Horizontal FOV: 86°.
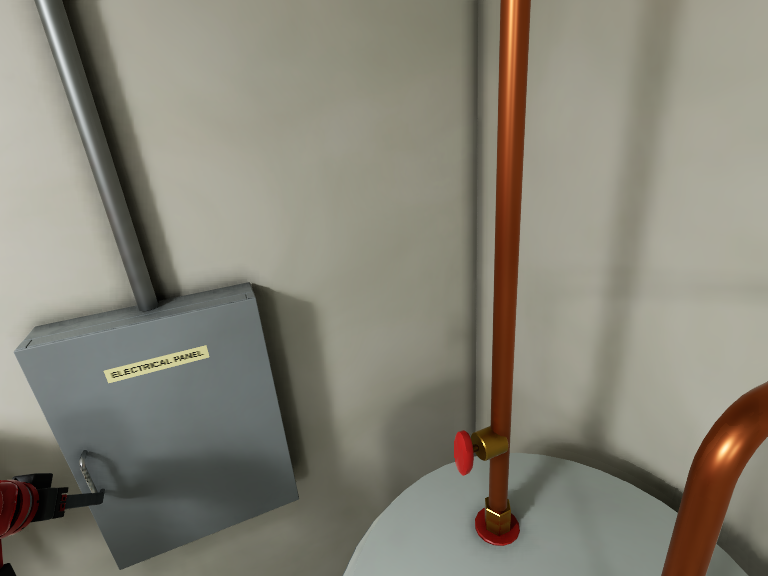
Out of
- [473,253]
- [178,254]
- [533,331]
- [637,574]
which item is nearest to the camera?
[637,574]

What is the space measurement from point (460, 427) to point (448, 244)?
1.845 ft

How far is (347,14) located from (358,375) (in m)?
0.752

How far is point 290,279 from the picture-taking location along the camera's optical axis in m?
0.859

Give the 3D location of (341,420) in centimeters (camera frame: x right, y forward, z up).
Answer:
(-10.6, 103.0, -33.0)

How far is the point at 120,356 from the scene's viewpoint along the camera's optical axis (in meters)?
0.686

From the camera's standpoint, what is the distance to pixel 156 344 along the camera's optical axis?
2.306 ft

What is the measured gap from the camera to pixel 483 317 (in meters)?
1.063

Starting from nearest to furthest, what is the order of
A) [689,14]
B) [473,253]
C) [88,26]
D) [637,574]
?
[637,574]
[689,14]
[88,26]
[473,253]

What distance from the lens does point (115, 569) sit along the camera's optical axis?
36.07 inches

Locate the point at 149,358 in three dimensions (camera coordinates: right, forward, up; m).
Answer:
(-0.400, 0.706, -0.120)

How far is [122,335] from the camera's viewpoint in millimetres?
677

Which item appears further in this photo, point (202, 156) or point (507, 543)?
point (202, 156)

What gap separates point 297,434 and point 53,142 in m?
0.740

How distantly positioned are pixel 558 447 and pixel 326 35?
947mm

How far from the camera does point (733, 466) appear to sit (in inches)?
9.41

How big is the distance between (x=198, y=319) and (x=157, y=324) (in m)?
0.063

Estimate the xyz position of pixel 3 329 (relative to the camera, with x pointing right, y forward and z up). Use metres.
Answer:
(-0.636, 0.691, -0.069)

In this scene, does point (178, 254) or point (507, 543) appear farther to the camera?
point (178, 254)

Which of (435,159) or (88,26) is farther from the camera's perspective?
(435,159)

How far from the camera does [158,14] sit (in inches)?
25.13

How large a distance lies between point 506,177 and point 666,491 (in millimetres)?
638

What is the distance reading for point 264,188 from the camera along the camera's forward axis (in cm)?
78.1
